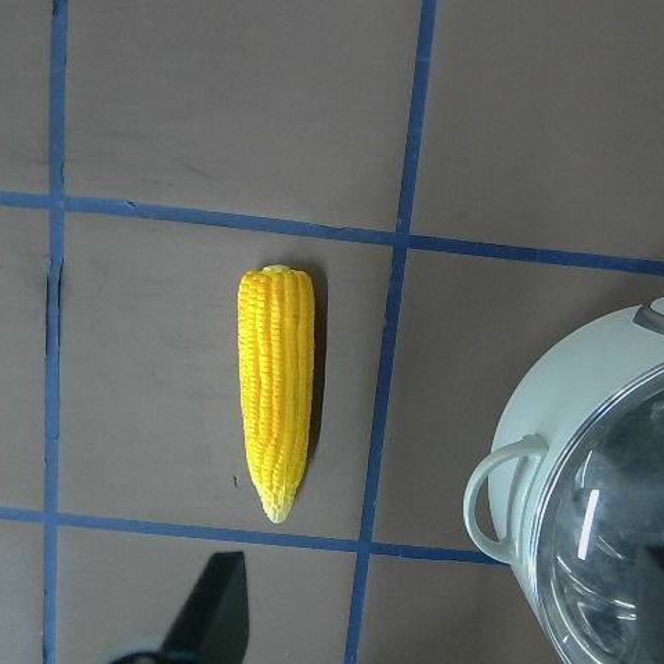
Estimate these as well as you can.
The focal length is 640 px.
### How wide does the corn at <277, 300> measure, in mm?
approx. 46mm

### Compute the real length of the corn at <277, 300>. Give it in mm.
approx. 186mm

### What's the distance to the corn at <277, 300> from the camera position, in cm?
approx. 41.5cm

